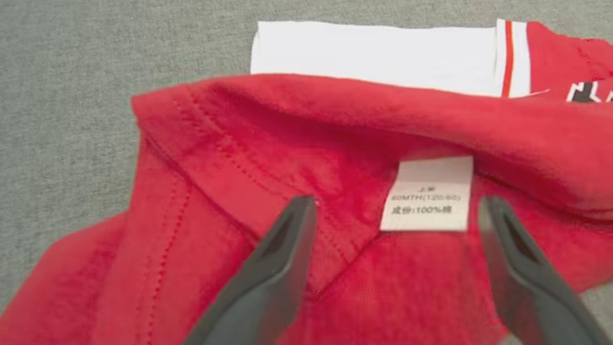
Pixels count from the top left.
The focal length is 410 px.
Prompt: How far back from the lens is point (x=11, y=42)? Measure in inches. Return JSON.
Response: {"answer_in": 8.3}

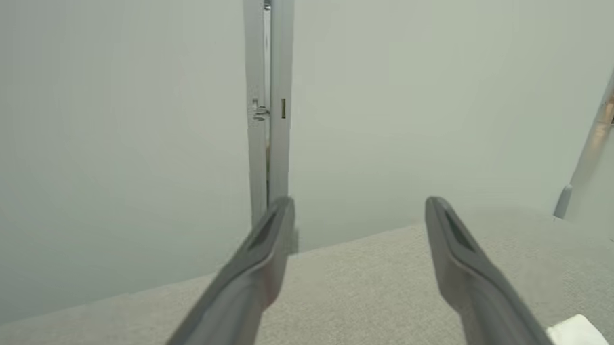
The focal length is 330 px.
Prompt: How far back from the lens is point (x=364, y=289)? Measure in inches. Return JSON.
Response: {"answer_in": 13.4}

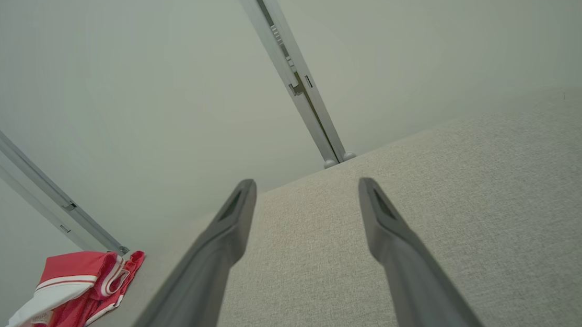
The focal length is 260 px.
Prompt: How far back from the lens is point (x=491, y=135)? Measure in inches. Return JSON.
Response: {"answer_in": 14.0}

